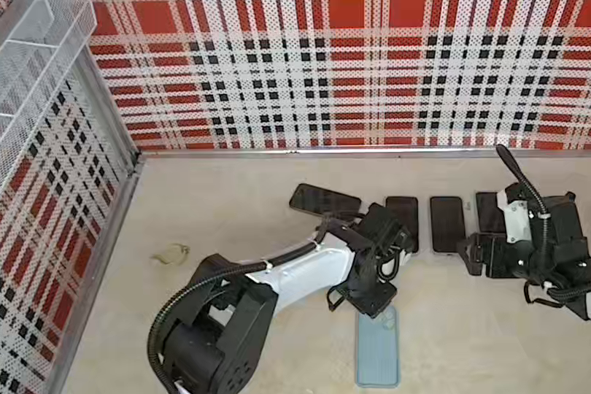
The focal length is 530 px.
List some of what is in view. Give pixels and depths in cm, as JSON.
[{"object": "small beige tape ring", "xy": [176, 252], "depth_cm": 104.5}]
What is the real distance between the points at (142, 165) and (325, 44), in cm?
51.7
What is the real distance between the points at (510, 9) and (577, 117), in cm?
34.1
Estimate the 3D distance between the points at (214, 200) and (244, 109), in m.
0.217
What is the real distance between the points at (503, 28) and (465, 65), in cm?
10.6
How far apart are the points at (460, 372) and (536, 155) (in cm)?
59.3
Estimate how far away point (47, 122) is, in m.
0.969
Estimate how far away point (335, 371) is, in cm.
91.3
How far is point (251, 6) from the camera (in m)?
0.995
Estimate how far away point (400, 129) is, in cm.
126.8
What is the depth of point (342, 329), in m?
0.961
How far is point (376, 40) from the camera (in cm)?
106.1
